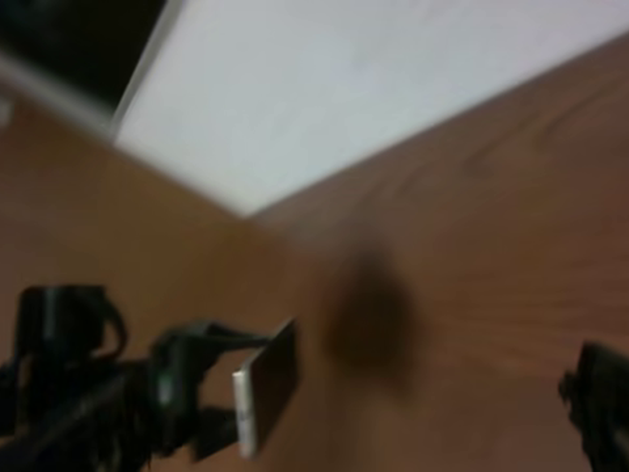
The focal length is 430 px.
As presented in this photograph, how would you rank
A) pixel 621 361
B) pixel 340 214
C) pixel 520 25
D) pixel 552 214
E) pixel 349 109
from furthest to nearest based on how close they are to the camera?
pixel 340 214 → pixel 349 109 → pixel 520 25 → pixel 552 214 → pixel 621 361

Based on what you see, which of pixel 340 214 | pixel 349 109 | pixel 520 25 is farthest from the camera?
pixel 340 214

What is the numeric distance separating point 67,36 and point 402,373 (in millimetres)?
786

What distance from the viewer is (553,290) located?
1.123ft

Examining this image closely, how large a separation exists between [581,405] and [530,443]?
10.77 inches

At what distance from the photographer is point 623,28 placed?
0.403m

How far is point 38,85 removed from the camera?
0.906m

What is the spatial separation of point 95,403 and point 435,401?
0.362 m

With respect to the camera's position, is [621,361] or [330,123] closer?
[621,361]

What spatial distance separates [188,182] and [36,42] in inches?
15.16

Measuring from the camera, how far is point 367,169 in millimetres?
702

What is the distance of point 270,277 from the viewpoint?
2.653 feet

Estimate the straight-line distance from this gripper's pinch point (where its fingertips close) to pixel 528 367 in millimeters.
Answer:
297

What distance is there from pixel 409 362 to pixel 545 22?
38.4 cm

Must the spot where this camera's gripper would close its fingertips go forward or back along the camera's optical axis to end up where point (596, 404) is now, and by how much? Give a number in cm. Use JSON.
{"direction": "back", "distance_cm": 1.9}

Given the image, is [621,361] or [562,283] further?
[562,283]

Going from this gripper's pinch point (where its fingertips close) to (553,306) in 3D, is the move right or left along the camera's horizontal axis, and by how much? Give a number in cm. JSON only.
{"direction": "right", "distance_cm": 19.1}

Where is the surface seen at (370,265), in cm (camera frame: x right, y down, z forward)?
(7.6, 4.0, 57.3)

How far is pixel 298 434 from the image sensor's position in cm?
52.7

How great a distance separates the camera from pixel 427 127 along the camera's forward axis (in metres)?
0.615

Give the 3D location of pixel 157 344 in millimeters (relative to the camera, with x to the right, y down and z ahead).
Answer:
(-130, 90, 365)

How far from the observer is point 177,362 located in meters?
0.360

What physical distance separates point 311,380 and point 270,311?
0.208 metres

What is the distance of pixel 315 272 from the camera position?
685mm

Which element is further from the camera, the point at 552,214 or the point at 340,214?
the point at 340,214

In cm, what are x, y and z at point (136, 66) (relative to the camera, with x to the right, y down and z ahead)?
(-29.4, -28.3, 72.6)

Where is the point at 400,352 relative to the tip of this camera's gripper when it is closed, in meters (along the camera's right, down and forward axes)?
(0.086, 0.091, 0.359)
